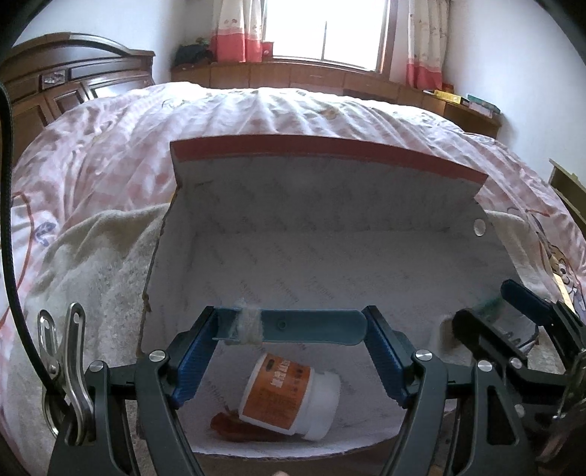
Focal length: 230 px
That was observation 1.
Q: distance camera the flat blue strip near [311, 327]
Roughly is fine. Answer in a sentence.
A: The flat blue strip near [311, 327] has a depth from the camera of 10cm.
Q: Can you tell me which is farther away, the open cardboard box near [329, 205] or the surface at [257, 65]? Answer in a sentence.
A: Comparing how far the open cardboard box near [329, 205] and the surface at [257, 65] are from the camera, the farther is the surface at [257, 65].
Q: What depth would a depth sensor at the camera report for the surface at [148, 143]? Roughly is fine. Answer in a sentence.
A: The surface at [148, 143] lies at roughly 30cm from the camera.
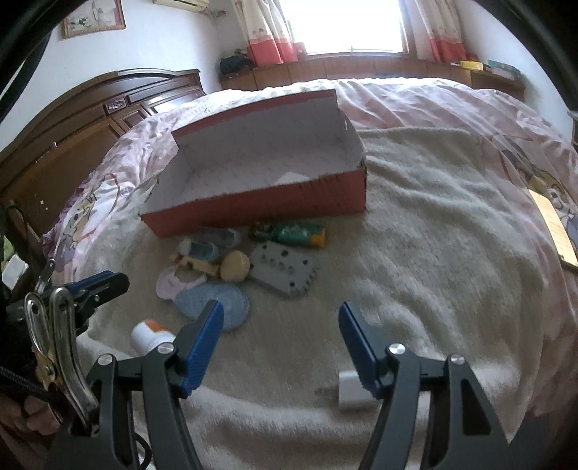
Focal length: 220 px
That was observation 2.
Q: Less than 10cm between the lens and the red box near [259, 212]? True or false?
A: False
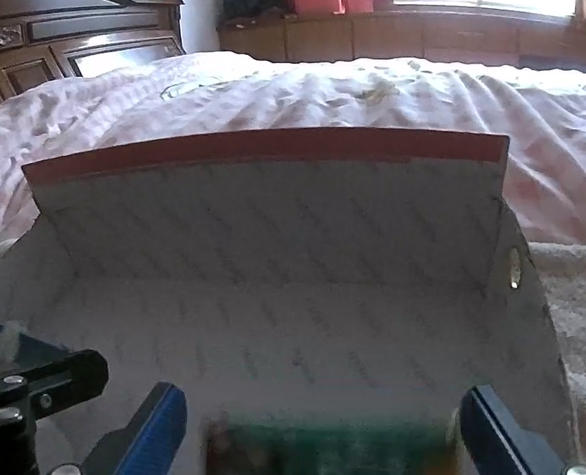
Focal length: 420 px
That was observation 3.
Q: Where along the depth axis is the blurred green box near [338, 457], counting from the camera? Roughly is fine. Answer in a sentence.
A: The blurred green box near [338, 457] sits 10cm from the camera.
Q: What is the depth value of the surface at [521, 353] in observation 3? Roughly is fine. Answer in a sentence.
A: The surface at [521, 353] in observation 3 sits 14cm from the camera.
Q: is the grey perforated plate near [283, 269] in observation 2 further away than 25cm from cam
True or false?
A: False
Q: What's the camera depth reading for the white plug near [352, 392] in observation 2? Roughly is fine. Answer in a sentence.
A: In camera coordinates, the white plug near [352, 392] in observation 2 has a depth of 11cm.
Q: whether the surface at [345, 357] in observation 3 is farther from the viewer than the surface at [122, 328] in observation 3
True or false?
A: False
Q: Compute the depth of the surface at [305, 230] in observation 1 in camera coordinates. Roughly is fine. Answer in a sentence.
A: The range from the camera to the surface at [305, 230] in observation 1 is 21cm.
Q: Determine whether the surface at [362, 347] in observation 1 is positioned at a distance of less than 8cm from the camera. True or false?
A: False
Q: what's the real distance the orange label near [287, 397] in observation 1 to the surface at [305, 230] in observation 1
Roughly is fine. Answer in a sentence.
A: In the real scene, the orange label near [287, 397] in observation 1 and the surface at [305, 230] in observation 1 are separated by 14cm, point to point.
